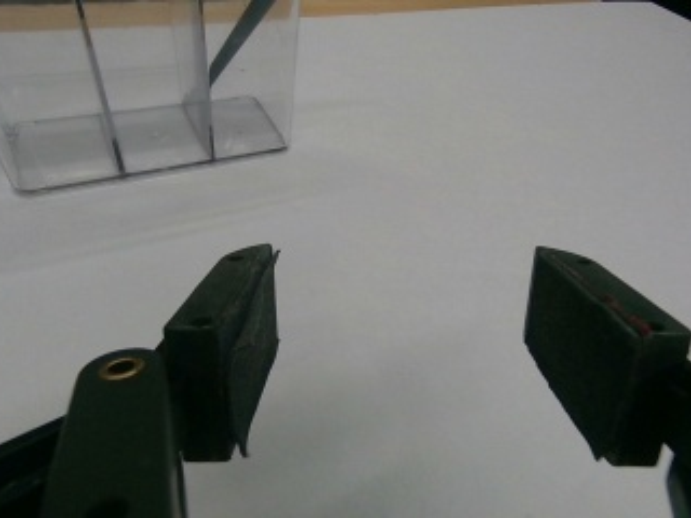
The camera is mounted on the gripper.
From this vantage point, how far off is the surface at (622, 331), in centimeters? 7.0cm
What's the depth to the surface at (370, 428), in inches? 6.0in
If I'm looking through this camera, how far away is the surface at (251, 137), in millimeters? 232mm
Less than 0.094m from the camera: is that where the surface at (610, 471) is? no
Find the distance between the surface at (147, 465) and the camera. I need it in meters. 0.051m
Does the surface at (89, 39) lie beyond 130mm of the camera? yes
